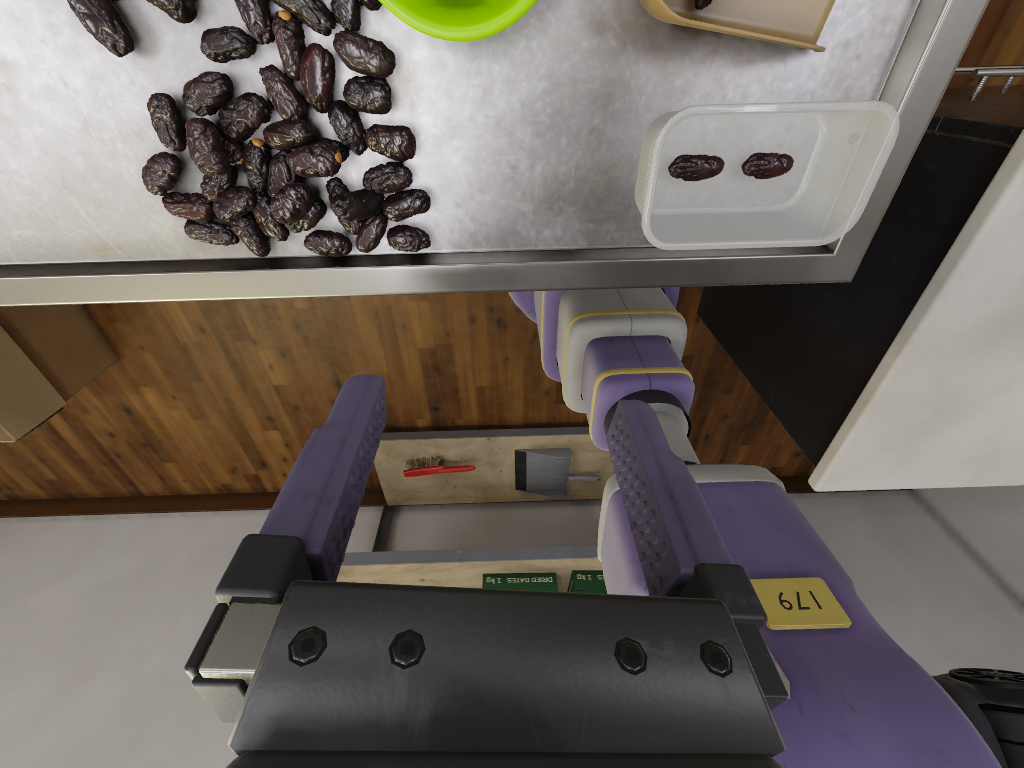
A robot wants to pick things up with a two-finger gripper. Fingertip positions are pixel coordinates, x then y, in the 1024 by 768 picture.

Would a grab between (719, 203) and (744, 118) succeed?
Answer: No

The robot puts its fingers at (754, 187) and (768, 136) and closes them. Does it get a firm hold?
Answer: Yes

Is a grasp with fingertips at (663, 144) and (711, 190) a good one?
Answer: Yes

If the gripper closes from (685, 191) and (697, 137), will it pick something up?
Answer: Yes

